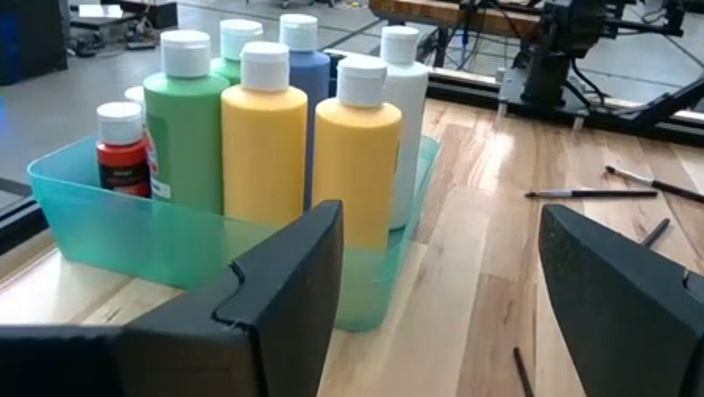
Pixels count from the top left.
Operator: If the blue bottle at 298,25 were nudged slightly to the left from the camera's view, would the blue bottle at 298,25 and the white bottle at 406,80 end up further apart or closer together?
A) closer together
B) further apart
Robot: B
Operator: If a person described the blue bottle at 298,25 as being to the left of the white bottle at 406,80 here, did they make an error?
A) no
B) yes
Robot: A
